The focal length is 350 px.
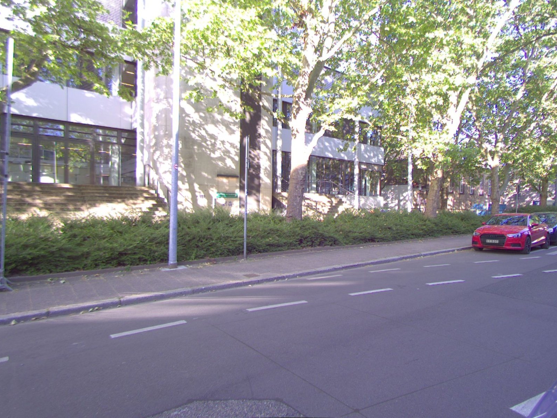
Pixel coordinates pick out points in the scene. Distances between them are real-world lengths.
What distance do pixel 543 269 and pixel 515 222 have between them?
22.8 ft

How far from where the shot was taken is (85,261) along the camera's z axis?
290 inches

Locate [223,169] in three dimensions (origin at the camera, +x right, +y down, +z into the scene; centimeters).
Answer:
(-283, -197, 1807)

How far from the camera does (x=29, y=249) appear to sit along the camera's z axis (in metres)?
6.73

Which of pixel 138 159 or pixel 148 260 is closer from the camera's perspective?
pixel 148 260

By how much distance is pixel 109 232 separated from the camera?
8211mm

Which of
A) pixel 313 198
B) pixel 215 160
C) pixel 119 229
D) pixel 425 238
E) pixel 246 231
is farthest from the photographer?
pixel 313 198

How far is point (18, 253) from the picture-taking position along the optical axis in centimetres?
664

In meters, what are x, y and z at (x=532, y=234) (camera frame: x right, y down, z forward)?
(9.09, 0.87, 12.02)

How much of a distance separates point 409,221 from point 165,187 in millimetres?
11505

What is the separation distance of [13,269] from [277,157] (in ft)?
52.9

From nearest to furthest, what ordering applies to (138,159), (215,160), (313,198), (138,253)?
(138,253), (138,159), (215,160), (313,198)

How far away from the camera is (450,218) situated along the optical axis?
17106 mm

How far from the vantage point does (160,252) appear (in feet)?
27.0

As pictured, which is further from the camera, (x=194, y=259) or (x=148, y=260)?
(x=194, y=259)

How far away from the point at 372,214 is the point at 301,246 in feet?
19.8

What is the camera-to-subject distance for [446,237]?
15700 millimetres

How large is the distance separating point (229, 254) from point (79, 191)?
8574mm

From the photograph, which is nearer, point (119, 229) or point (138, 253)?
point (138, 253)

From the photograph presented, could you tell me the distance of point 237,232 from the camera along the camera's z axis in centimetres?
974

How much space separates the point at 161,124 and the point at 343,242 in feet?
34.4

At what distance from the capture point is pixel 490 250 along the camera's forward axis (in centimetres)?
1224

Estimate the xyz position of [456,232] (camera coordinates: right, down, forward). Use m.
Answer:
(9.03, 1.16, 17.17)
